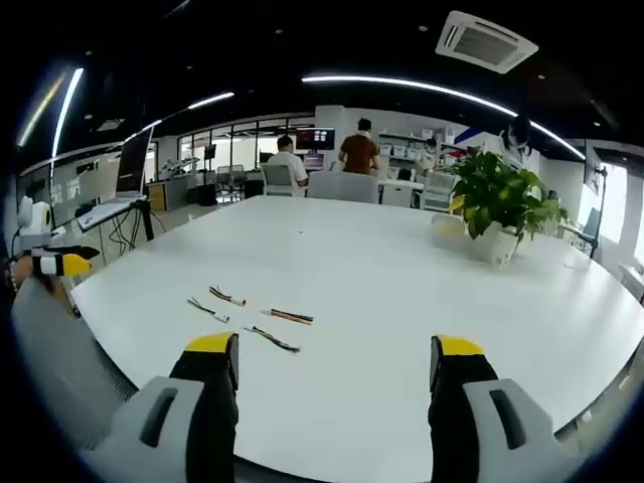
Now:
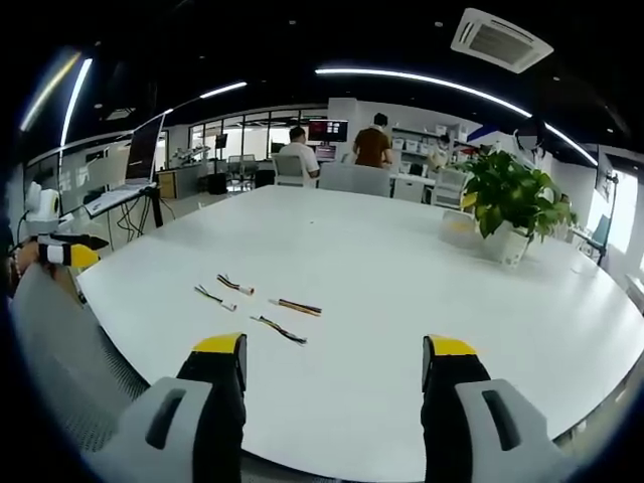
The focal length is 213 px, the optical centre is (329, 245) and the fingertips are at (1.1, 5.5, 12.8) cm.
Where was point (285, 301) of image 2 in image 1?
[277, 311]
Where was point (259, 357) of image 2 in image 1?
[252, 366]
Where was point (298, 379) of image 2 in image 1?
[293, 387]
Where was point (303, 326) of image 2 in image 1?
[296, 335]
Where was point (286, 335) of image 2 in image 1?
[279, 345]
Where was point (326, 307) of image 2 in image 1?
[318, 314]
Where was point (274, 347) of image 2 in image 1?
[267, 356]
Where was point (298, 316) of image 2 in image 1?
[290, 325]
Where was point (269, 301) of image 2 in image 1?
[261, 311]
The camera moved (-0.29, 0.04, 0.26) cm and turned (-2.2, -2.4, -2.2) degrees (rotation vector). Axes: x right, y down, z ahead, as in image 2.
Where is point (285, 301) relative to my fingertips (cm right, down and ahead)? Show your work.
In image 1: (277, 311)
Lens distortion: small
With the camera's turn undone = (277, 311) rotated by (2.2, 2.4, 2.2) degrees = (285, 300)
Disparity in y = 300 - 301 = -1 px, too small to triangulate
Depth ~ 32.2 cm
Right of the camera ~ -7.0 cm
Down from the camera ~ 8.9 cm
Offset = (right, down, depth) - fingertips = (-7.0, 8.9, 32.2) - (1.1, 5.5, 12.8) = (-8.1, 3.4, 19.4) cm
Between the fingers? no
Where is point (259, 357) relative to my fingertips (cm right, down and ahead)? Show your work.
In image 1: (252, 366)
Lens distortion: too large to triangulate
Depth ~ 22.0 cm
Right of the camera ~ -8.5 cm
Down from the camera ~ 13.5 cm
Offset = (right, down, depth) - fingertips = (-8.5, 13.5, 22.0) - (1.1, 5.5, 12.8) = (-9.6, 8.0, 9.2) cm
Between the fingers? no
